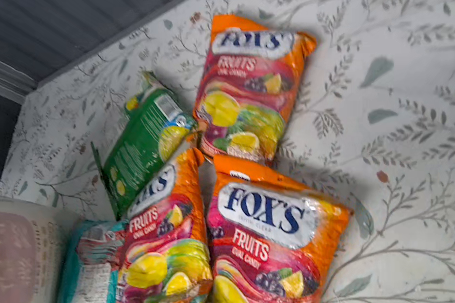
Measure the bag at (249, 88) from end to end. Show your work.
Real size ~ 12.5 cm
Endpoints: (233, 155), (265, 27)
Size in pixels = sqrt((265 - 233)**2 + (155 - 27)**2) = 132 px
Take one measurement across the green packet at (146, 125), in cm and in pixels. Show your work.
Real size ~ 13.3 cm
Endpoints: (102, 180), (172, 94)
Size in pixels = sqrt((172 - 102)**2 + (180 - 94)**2) = 111 px
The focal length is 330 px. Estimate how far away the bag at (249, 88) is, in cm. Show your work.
Distance = focal length * real size / size in pixels = 330 * 12.5 / 132 = 31.2 cm
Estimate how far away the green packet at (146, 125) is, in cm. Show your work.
Distance = focal length * real size / size in pixels = 330 * 13.3 / 111 = 39.5 cm
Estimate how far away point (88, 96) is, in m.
0.551
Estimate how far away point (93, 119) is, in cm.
51.8
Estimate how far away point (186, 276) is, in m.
0.275
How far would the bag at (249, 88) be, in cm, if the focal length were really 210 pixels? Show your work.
Distance = focal length * real size / size in pixels = 210 * 12.5 / 132 = 19.9 cm
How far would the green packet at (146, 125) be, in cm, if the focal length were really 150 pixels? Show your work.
Distance = focal length * real size / size in pixels = 150 * 13.3 / 111 = 18.0 cm
